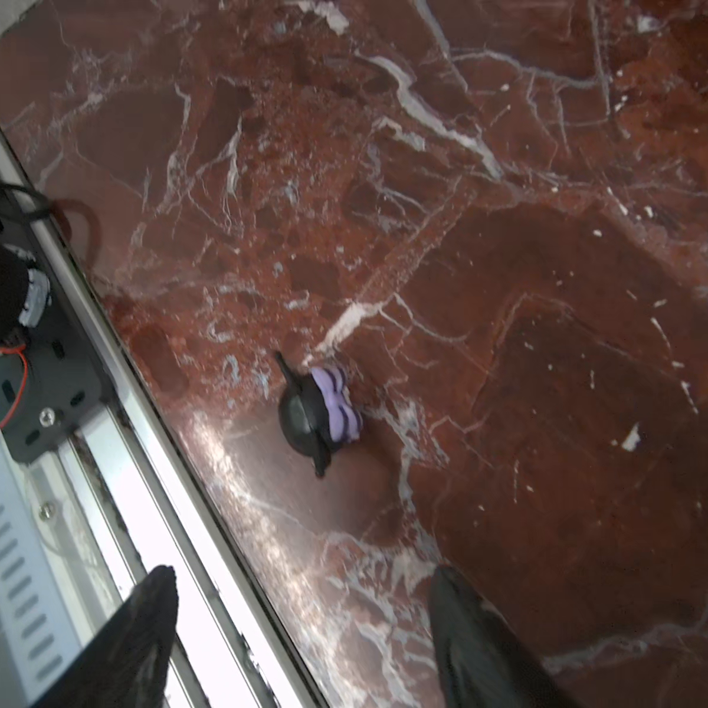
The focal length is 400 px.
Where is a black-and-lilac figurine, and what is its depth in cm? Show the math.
Position in the image: (322, 423)
Edges: (279, 421), (348, 396)
Size in the image = √((348 - 279)² + (421 - 396)²) = 73 px
Actual size ≈ 3.2 cm
Distance = focal length · actual size / size in the image = 400 · 3.2 / 73 = 17.5 cm
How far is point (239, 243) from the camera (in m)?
0.249
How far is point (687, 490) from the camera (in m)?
0.173
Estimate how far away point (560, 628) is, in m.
0.171
